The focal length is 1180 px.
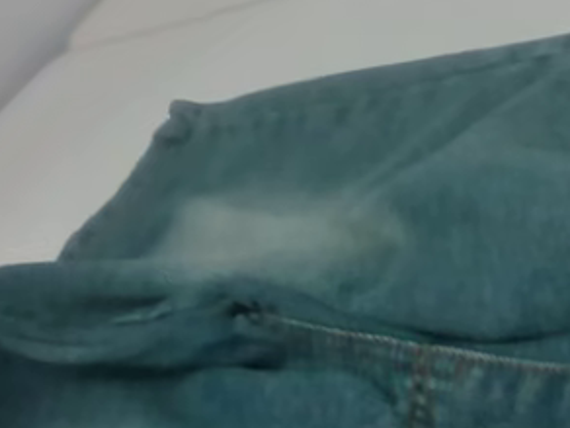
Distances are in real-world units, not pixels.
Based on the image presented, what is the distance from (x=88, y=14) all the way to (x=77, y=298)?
536mm

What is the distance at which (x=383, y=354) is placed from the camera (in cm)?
36.8

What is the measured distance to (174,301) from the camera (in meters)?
0.46

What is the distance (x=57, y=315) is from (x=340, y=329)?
0.18 metres

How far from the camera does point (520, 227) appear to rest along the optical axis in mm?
352

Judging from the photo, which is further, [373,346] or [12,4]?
[12,4]

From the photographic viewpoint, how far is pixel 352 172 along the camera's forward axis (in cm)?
49.0

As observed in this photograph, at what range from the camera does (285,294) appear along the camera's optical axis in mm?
414

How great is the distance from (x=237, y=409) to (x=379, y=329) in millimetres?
63

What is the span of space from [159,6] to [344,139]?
1.324ft

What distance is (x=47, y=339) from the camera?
20.68 inches

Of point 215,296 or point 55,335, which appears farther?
point 55,335

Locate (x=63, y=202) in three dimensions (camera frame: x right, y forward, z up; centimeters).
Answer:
(-12.9, 70.1, 0.6)

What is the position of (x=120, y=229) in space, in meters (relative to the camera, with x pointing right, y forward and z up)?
(-0.083, 0.604, -0.008)

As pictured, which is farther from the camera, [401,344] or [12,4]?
[12,4]

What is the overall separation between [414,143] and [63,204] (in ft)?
0.95

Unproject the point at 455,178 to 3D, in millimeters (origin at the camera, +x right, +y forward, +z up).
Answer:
(57, 393, 12)

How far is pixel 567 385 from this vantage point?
0.30 meters

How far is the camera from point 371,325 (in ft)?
1.25

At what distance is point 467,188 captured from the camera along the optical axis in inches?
15.14

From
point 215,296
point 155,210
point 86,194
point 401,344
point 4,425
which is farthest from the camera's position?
point 86,194

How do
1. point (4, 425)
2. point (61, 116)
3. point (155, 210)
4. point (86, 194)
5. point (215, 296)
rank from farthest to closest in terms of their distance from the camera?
point (61, 116) → point (86, 194) → point (155, 210) → point (4, 425) → point (215, 296)

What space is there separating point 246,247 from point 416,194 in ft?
0.34
